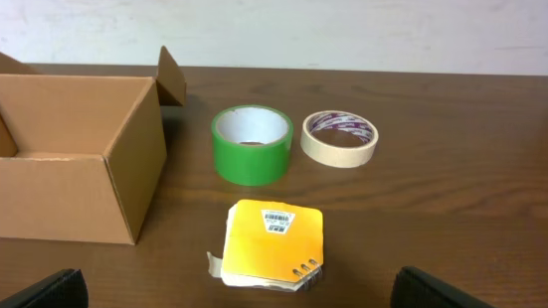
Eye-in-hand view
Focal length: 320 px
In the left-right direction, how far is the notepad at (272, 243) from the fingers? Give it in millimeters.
Right by 29 millimetres

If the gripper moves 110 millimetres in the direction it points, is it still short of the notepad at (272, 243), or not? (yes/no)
Yes

